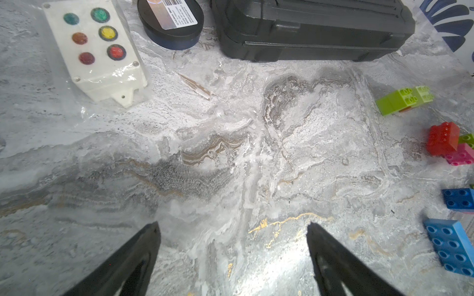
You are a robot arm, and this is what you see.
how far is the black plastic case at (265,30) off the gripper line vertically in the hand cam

up by 108 mm

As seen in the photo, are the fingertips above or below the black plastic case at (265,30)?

below

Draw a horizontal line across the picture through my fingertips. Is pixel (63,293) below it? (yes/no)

yes

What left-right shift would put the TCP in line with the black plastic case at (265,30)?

right by 39 mm

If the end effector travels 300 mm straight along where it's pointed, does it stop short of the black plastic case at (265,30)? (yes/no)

no

